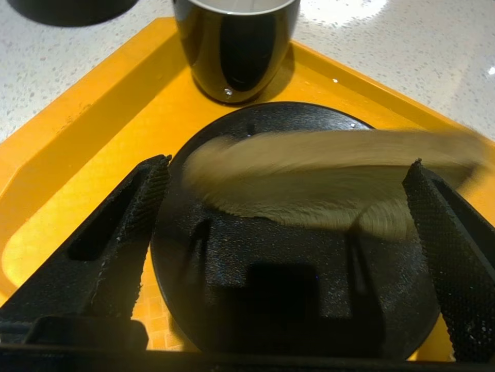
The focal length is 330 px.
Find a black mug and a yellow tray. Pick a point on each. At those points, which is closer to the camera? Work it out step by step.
Black mug: at (236, 47), depth ~ 22.0 cm
Yellow tray: at (79, 155), depth ~ 24.5 cm
Comparison: 22.0 < 24.5
Closer to the camera: black mug
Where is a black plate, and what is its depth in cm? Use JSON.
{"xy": [254, 116], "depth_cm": 25.8}
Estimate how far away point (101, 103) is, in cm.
24.7
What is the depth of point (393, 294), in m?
0.216
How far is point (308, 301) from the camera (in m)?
0.212
